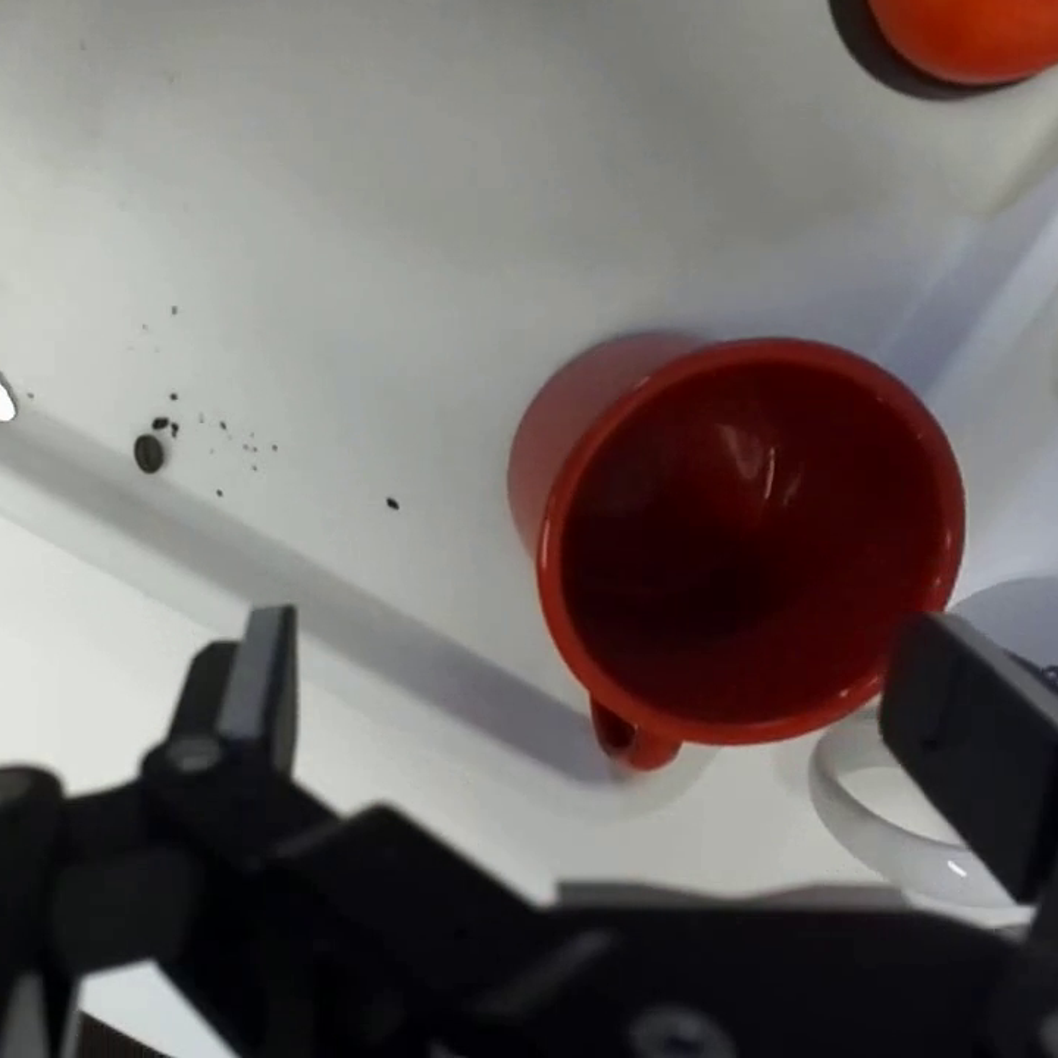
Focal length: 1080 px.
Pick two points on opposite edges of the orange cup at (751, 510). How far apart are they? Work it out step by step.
Physical size ≈ 8.4 cm
Opposite edges: (751, 341), (751, 742)
Apparent size = 742 − 341 = 401 px
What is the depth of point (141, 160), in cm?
28.0
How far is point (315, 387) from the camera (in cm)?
29.8
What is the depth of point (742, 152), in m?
0.282
